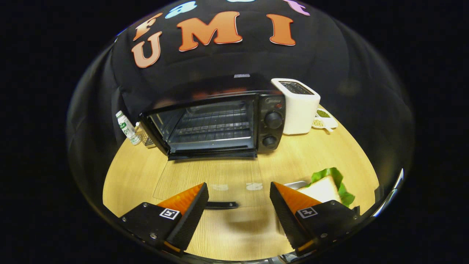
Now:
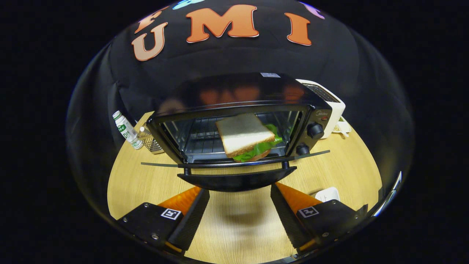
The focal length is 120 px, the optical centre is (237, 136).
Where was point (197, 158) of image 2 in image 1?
[179, 148]
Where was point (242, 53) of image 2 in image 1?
[228, 59]
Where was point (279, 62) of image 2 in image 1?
[264, 64]
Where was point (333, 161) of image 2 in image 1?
[313, 156]
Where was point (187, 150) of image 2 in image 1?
[170, 142]
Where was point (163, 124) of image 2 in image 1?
[150, 117]
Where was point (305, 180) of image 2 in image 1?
[276, 173]
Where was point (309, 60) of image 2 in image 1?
[294, 60]
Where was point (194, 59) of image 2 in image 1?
[187, 66]
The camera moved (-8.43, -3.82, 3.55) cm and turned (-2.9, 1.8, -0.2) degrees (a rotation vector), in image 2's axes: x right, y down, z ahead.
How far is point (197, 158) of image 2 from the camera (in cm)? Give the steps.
In image 1: (179, 148)
Lens distortion: too large to triangulate
Estimated depth ≈ 28.4 cm
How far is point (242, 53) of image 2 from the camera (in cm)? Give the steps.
In image 1: (228, 59)
Lens distortion: too large to triangulate
Estimated depth ≈ 44.5 cm
